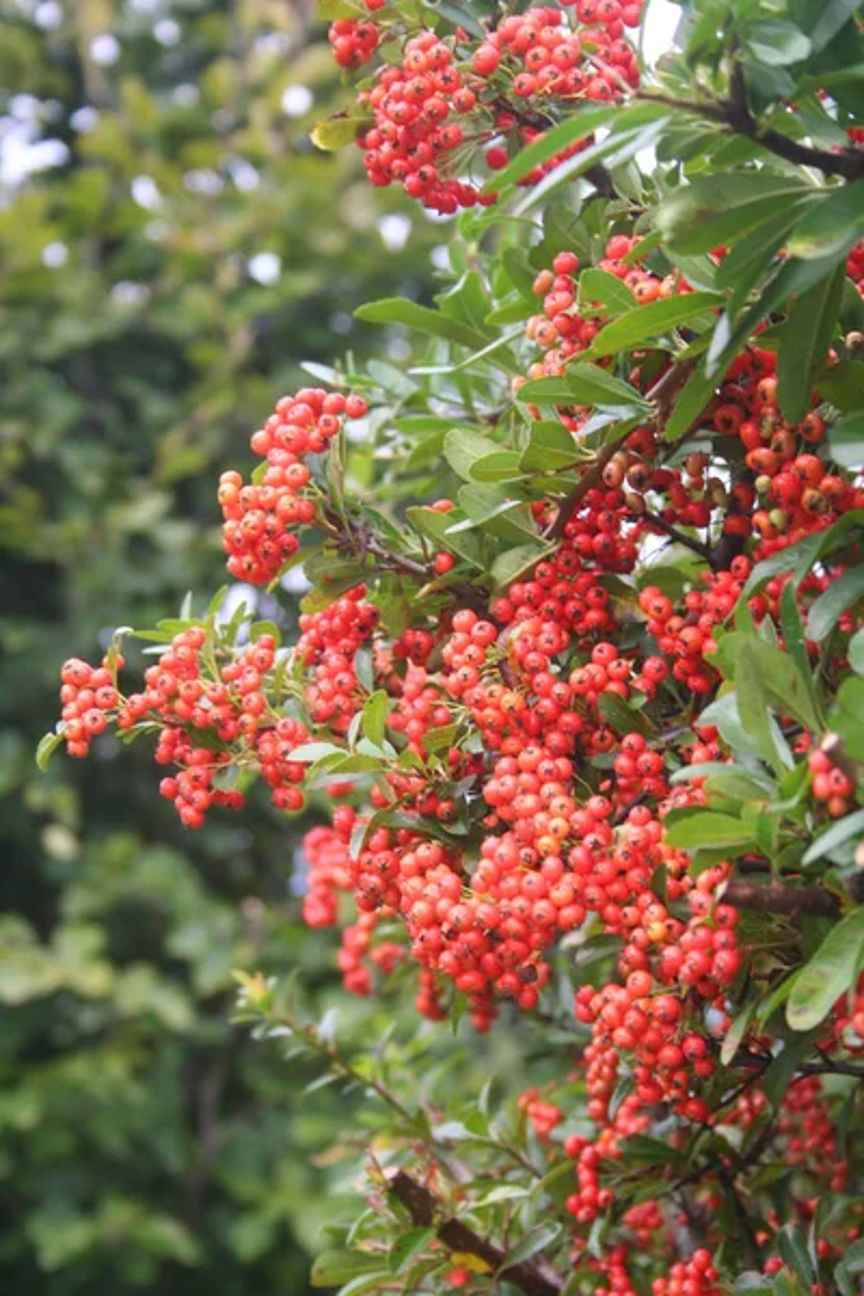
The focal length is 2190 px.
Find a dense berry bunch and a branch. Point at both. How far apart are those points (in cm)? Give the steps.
Dense berry bunch: pixel (279, 482), depth: about 57.0 cm
Branch: pixel (780, 897), depth: about 49.8 cm
Difference in the image plane: about 15.5 cm
Depth difference = 57.0 - 49.8 = 7.2 cm
Total distance = sqrt(difference in the image plane^2 + depth difference^2) = sqrt(15.5^2 + 7.2^2) = 17.1 cm
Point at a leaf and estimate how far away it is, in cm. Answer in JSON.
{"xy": [806, 342], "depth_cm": 51.6}
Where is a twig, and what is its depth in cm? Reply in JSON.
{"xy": [469, 1238], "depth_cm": 64.6}
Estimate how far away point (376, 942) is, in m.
0.758
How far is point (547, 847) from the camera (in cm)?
52.2
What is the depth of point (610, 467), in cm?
56.0
